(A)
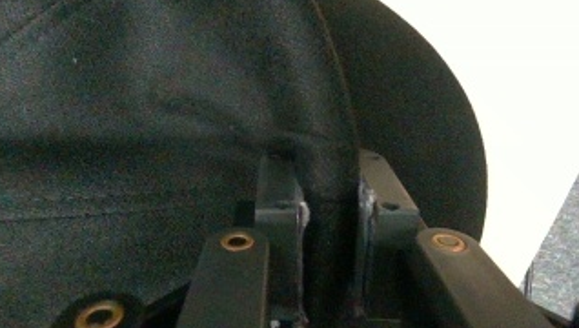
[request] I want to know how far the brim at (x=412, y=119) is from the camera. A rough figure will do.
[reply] about 15 centimetres
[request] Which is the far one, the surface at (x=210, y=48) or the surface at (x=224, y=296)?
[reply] the surface at (x=210, y=48)
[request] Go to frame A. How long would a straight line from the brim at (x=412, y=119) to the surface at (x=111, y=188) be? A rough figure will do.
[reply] about 12 centimetres
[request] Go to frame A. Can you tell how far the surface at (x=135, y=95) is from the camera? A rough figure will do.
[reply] about 15 centimetres
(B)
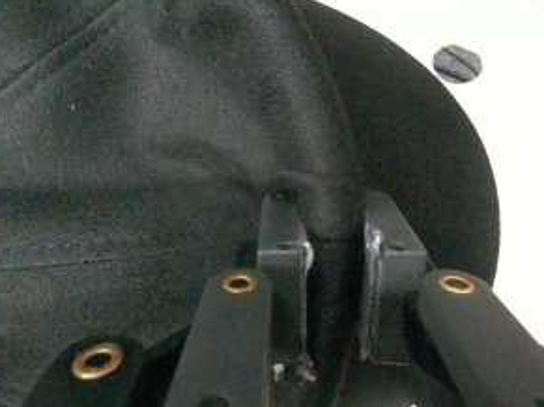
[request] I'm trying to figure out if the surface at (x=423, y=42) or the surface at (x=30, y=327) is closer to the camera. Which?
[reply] the surface at (x=30, y=327)
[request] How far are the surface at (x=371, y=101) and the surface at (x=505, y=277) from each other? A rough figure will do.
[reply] about 28 centimetres
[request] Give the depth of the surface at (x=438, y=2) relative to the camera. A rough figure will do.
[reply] about 39 centimetres
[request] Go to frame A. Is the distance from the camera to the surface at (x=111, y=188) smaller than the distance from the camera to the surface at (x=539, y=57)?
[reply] yes
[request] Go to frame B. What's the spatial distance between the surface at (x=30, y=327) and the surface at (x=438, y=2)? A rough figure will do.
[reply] about 43 centimetres
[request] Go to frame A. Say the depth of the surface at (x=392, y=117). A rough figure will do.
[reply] about 15 centimetres
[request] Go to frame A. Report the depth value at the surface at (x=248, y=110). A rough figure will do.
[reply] about 13 centimetres
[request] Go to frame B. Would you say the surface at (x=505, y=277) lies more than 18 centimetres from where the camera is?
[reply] yes
